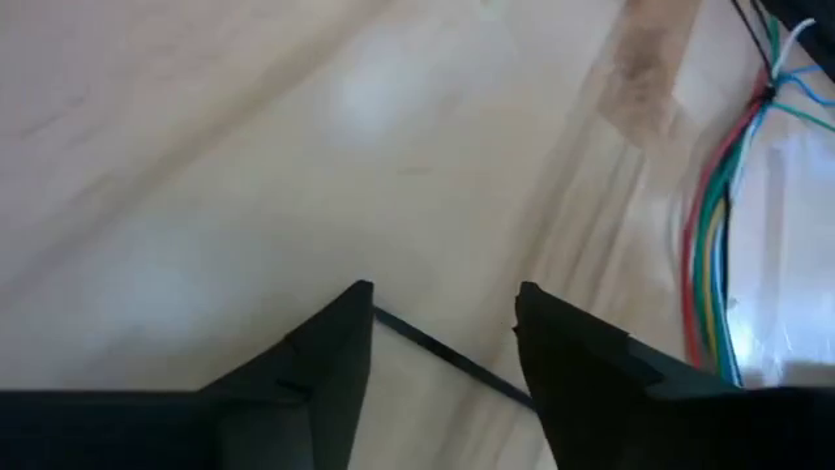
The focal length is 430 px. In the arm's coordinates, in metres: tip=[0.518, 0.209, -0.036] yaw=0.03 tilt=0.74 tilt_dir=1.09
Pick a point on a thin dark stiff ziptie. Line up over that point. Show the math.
Thin dark stiff ziptie: pixel (453, 358)
Going straight down, the gripper lands at: (439, 311)
Error right in the image ≈ 0.004 m
Error up in the image ≈ -0.012 m
Image right, in the arm's axes = (cos(yaw), sin(yaw)) = (cos(0.03), sin(0.03)) = (1.000, 0.030)
Image up, in the arm's axes = (-sin(yaw), cos(yaw)) = (-0.030, 1.000)
Move = error right × image right + error up × image up = 0.004 × (1.000, 0.030) + (-0.012) × (-0.030, 1.000) = (0.004, -0.012) m
Goal = tip + move = (0.518, 0.209) + (0.004, -0.012) = (0.522, 0.197) m
Distance to move = √(0.004² + (-0.012)²) = 0.013 m
Lined up before the move (within 0.02 m)? 0.013 < 0.02, so yes
